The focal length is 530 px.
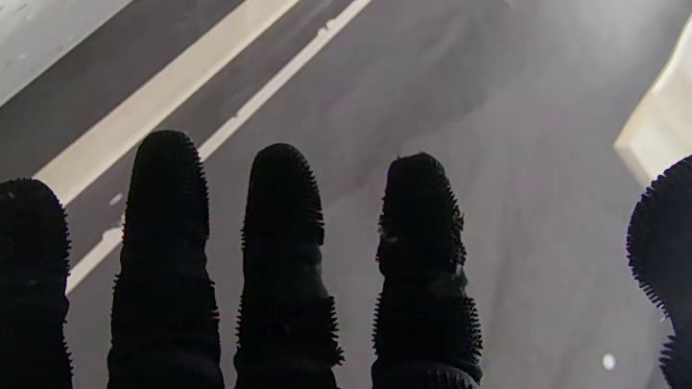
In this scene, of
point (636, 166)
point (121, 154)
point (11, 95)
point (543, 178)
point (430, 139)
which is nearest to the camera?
point (11, 95)

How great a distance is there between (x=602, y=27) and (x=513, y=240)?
0.404m

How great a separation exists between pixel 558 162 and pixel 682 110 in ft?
1.040

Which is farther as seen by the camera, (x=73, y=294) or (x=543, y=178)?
(x=543, y=178)

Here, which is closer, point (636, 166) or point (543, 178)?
point (543, 178)

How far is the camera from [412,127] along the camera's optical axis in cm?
68.5

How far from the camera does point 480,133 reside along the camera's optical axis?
28.91 inches

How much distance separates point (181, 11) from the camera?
1.804ft

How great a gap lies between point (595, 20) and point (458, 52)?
289 millimetres

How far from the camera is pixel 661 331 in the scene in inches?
33.33

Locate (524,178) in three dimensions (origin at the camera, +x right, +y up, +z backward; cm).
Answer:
(24.2, 2.5, -76.0)

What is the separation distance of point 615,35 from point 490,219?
0.415m

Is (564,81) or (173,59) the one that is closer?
(173,59)

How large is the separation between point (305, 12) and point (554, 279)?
1.603ft

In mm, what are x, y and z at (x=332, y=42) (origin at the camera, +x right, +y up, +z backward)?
(-18, 189, -644)

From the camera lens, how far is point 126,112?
0.508 metres

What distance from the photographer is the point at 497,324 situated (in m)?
0.706

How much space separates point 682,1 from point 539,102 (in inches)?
16.68

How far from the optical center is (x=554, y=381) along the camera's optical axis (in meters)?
0.735

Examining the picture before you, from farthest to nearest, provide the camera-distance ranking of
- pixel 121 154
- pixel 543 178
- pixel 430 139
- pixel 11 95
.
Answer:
1. pixel 543 178
2. pixel 430 139
3. pixel 121 154
4. pixel 11 95

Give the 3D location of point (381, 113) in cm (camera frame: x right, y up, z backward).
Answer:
(4.2, 10.3, -66.6)

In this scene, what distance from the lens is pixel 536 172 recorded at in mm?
773

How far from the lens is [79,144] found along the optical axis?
48.0cm
